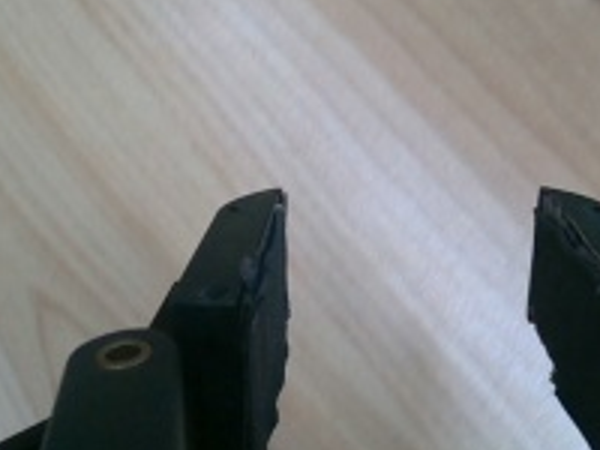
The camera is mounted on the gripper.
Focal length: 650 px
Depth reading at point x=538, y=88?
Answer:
About 18.1 cm
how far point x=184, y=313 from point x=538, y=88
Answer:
About 14.3 cm
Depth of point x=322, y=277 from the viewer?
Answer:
About 17.1 cm
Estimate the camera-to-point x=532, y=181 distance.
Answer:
About 17.4 cm
